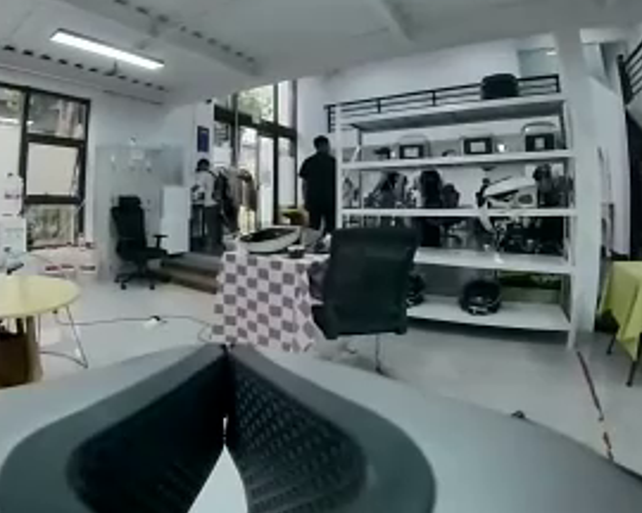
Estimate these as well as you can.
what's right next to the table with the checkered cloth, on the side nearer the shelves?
a black office chair is next to the checkered table.

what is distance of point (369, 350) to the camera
2.8 metres.

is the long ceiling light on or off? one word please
on

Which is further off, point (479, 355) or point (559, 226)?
It's point (559, 226).

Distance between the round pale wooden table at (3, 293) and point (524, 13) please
The distance is about 4.3 metres.

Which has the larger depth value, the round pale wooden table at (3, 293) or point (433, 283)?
It would be point (433, 283).

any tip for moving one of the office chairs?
hold the backrest and push gently

